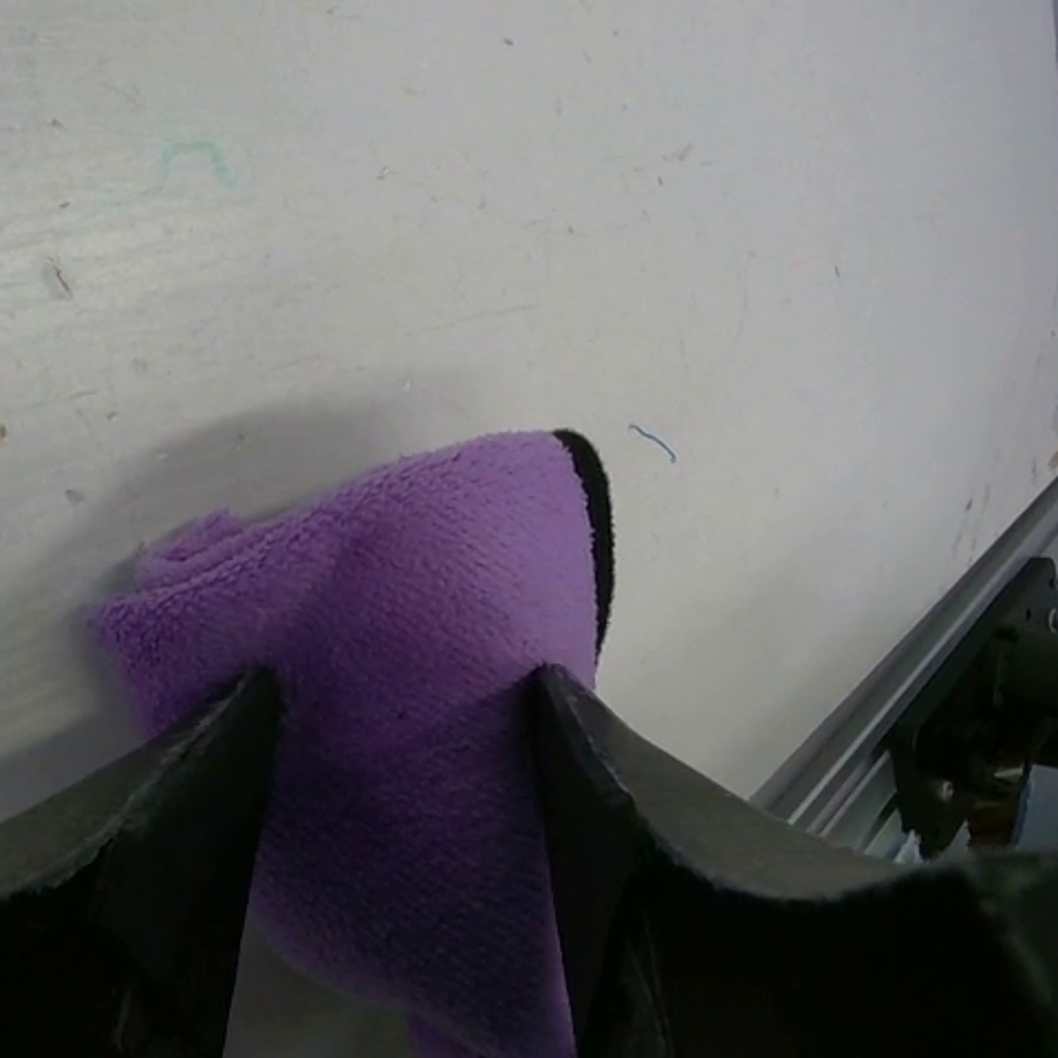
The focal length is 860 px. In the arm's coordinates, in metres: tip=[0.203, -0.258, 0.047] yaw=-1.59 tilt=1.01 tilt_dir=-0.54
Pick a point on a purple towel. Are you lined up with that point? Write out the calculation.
Purple towel: at (417, 642)
Spot straight below the gripper: (405, 678)
Error right in the image ≈ -0.003 m
Error up in the image ≈ 0.007 m
Image right, in the arm's axes = (cos(yaw), sin(yaw)) = (cos(-1.59), sin(-1.59)) = (-0.019, -1.000)
Image up, in the arm's axes = (-sin(yaw), cos(yaw)) = (1.000, -0.019)
Move = error right × image right + error up × image up = -0.003 × (-0.019, -1.000) + 0.007 × (1.000, -0.019) = (0.007, 0.003) m
Goal = tip + move = (0.203, -0.258) + (0.007, 0.003) = (0.210, -0.255) m
Length of the move = √(0.007² + 0.003²) = 0.008 m
Lined up (within 0.02 m)? 0.008 < 0.02, so yes
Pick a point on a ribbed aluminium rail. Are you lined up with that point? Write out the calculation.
Ribbed aluminium rail: at (860, 732)
Spot straight below the gripper: (405, 678)
Error right in the image ≈ 0.265 m
Error up in the image ≈ -0.060 m
Image right, in the arm's axes = (cos(yaw), sin(yaw)) = (cos(-1.59), sin(-1.59)) = (-0.019, -1.000)
Image up, in the arm's axes = (-sin(yaw), cos(yaw)) = (1.000, -0.019)
Move = error right × image right + error up × image up = 0.265 × (-0.019, -1.000) + (-0.060) × (1.000, -0.019) = (-0.065, -0.264) m
Goal = tip + move = (0.203, -0.258) + (-0.065, -0.264) = (0.138, -0.522) m
Length of the move = √((-0.065)² + (-0.264)²) = 0.272 m
Lined up (within 0.02 m)? 0.272 ≥ 0.02, so no
